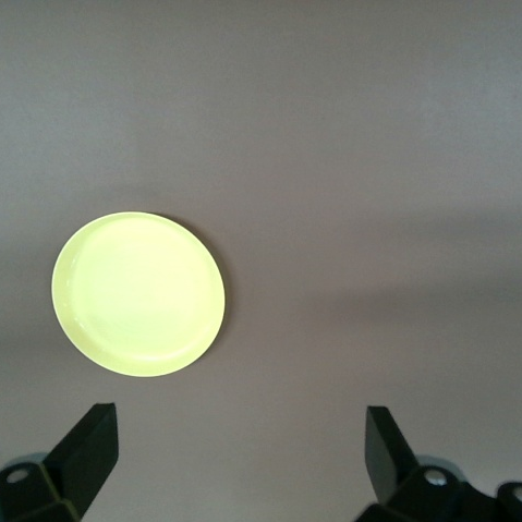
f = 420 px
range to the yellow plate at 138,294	465 mm.
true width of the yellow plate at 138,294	185 mm.
